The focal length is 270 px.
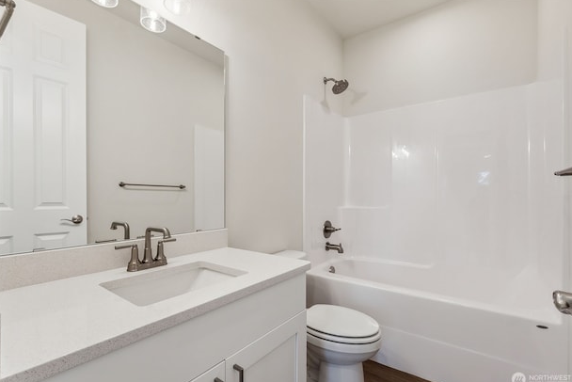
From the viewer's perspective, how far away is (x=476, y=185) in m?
2.12

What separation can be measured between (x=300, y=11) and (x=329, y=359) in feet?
7.94

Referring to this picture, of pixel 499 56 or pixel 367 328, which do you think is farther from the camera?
pixel 499 56

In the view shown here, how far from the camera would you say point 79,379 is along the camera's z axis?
49cm

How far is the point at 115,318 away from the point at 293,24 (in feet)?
7.20

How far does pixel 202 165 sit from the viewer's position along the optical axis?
1.40 metres

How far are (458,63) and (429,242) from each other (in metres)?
1.49

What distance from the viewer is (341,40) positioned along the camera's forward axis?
276cm

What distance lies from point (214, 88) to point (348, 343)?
1.48m

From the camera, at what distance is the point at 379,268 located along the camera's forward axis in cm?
246

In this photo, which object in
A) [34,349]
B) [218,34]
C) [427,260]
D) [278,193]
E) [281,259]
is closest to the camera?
[34,349]

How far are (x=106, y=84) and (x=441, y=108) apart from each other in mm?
2365

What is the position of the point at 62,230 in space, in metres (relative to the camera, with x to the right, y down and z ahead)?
(-0.79, 0.14, 0.93)

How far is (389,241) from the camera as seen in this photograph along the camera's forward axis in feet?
8.08

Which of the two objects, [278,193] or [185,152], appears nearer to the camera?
[185,152]

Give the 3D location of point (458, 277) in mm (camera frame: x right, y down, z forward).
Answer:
(1378, 690, 2151)

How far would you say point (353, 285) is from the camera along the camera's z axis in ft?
5.98

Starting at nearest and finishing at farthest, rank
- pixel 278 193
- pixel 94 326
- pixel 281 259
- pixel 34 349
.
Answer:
pixel 34 349, pixel 94 326, pixel 281 259, pixel 278 193

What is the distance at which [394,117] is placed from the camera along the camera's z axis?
2479 mm

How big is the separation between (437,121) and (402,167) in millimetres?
464

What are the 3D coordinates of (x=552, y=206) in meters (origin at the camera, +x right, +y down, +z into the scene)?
(1.68, 0.10, 1.72)

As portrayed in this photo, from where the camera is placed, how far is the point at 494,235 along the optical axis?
6.69 ft

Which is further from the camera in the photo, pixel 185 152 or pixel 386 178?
pixel 386 178
